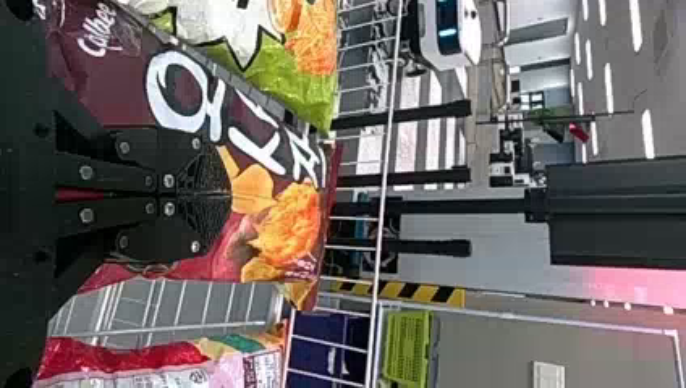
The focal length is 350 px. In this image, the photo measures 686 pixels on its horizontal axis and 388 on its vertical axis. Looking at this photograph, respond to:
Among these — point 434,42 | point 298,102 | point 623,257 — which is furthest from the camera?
point 434,42

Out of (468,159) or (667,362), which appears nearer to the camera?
(667,362)

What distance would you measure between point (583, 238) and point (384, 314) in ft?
3.019

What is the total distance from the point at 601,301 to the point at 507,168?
774.9 cm

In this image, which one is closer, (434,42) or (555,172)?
(555,172)

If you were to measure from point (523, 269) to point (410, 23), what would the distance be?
1917 mm

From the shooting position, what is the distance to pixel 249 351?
0.782ft

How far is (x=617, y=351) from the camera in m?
1.472

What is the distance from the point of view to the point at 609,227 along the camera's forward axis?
1051 mm

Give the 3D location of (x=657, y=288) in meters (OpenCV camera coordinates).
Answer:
(1.343, 0.418, 1.512)

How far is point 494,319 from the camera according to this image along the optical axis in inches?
68.08

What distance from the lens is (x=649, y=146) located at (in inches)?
200.86

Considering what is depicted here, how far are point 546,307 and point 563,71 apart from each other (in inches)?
409.41

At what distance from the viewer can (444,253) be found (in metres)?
1.423

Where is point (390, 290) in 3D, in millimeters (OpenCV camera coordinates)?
(238, 549, 1970)

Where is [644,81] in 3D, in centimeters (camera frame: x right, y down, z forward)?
(467.1, -174.9, 548.7)

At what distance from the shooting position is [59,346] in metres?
0.150

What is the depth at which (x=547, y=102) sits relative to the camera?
10036mm

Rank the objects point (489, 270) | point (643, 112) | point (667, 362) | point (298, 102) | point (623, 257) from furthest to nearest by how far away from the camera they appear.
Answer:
point (643, 112), point (489, 270), point (667, 362), point (623, 257), point (298, 102)

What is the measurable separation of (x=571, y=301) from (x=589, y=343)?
0.620ft

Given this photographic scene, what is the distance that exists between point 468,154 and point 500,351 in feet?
17.465

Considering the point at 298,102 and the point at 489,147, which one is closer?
the point at 298,102

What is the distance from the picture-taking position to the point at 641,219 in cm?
101.9
